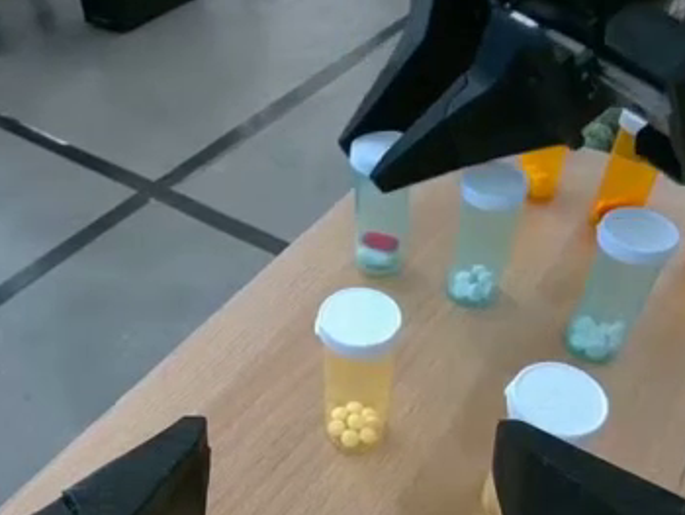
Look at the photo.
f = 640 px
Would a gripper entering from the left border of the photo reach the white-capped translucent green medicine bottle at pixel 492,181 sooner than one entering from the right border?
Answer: No.
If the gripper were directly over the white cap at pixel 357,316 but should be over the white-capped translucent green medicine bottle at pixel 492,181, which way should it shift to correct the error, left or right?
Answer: Right.
